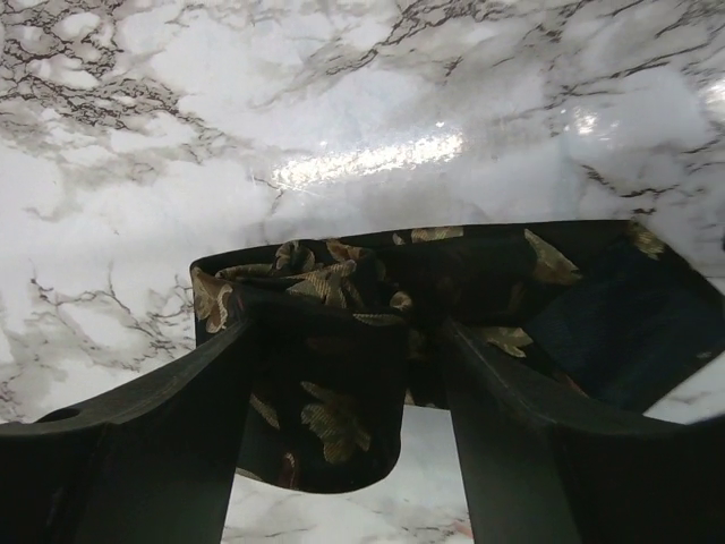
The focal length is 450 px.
Operator: Need the camera-distance difference: the spot at pixel (107,357) minus the spot at pixel (697,297). I need it in inches.
Robot: The offset in depth of the spot at pixel (107,357) relative to the spot at pixel (697,297) is 3.5 in.
Operator: Which is closest to the camera between the spot at pixel (614,431) and the spot at pixel (389,73)?
Robot: Looking at the spot at pixel (614,431) and the spot at pixel (389,73), what sits nearer the lens is the spot at pixel (614,431).
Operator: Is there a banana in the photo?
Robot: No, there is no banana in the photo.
Operator: Which is nearer to the camera, would you say: the dark necktie at (341,278) or the spot at pixel (270,139)?
Robot: Of the two, the dark necktie at (341,278) and the spot at pixel (270,139), the one nearest the camera is the dark necktie at (341,278).
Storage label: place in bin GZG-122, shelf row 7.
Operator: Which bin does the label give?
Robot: Bin GZG-122.
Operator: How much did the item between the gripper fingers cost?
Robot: I can't tell from the photo.
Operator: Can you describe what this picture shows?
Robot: A dark necktie with a gold leaf-like pattern lies partly rolled up on a white marble-patterned surface, with two black gripper fingers reaching in from the bottom.
